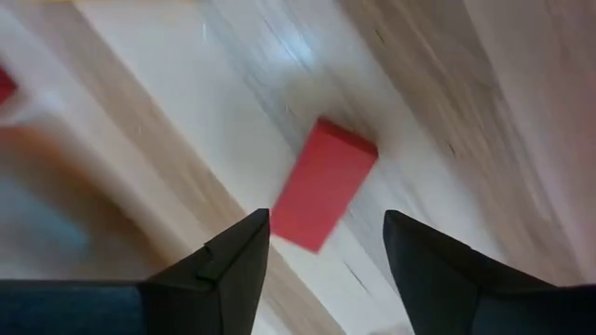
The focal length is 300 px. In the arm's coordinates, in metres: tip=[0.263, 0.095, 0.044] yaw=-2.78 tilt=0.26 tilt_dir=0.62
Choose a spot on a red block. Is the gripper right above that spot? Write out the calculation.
Red block: at (325, 184)
Spot straight below the gripper: (338, 191)
Gap right in the picture ≈ -0.007 m
Gap up in the picture ≈ 0.002 m
Picture right, in the arm's axes = (cos(yaw), sin(yaw)) = (cos(-2.78), sin(-2.78)) = (-0.935, -0.354)
Picture up, in the arm's axes = (-sin(yaw), cos(yaw)) = (0.354, -0.935)
Move = gap right × picture right + gap up × picture up = -0.007 × (-0.935, -0.354) + 0.002 × (0.354, -0.935) = (0.007, 0.001) m
New position = tip + move = (0.263, 0.095) + (0.007, 0.001) = (0.270, 0.096) m
Distance to move = √(0.007² + 0.001²) = 0.007 m
Lined up (within 0.02 m)? 0.007 < 0.02, so yes
